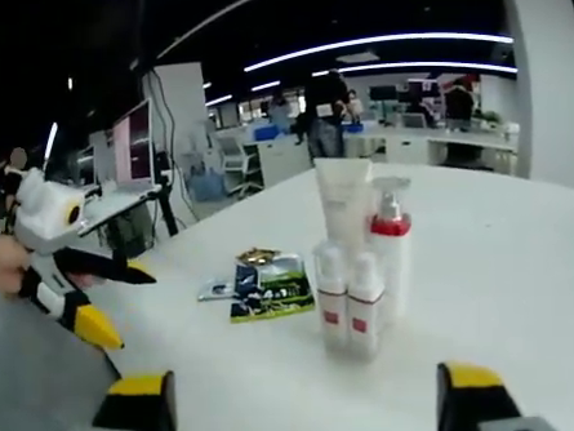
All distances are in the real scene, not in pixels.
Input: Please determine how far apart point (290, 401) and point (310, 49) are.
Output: 5.43 m
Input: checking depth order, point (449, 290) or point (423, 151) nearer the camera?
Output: point (449, 290)
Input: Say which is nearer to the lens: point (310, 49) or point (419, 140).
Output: point (419, 140)
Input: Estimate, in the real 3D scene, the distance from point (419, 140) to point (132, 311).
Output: 2.34 m
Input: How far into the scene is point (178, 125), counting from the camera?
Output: 4.21 m
